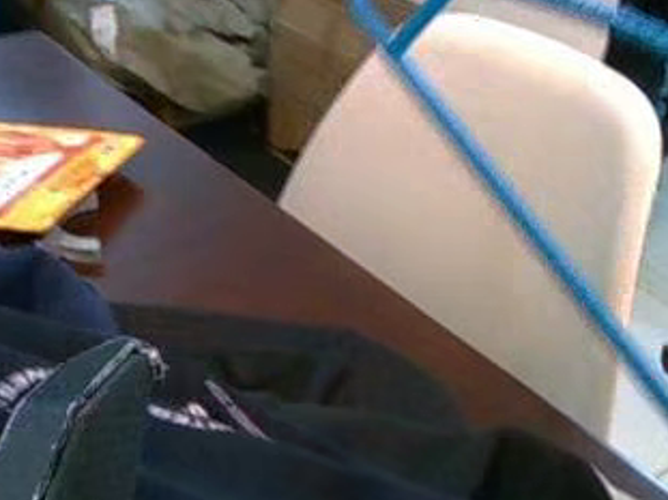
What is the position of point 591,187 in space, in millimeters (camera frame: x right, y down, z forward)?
(168, -41, 569)

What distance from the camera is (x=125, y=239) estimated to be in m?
0.512

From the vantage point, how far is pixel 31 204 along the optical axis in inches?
19.90

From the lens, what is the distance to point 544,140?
1.960ft

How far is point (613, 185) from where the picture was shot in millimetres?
560

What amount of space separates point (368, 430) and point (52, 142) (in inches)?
13.48

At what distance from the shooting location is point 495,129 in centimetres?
62.2

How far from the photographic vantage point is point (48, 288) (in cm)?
31.5

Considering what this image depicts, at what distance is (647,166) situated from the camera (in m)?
0.552

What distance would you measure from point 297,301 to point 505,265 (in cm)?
19.0

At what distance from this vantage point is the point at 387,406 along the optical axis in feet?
1.275

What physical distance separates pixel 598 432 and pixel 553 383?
0.045 m

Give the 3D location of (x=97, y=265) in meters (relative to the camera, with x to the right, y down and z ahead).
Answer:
(-0.132, 0.008, 0.490)

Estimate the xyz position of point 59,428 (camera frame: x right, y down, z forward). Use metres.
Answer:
(-0.027, 0.017, 0.085)

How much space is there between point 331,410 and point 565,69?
0.365 metres

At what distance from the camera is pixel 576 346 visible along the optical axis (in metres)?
0.556

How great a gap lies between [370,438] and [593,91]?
1.168 ft
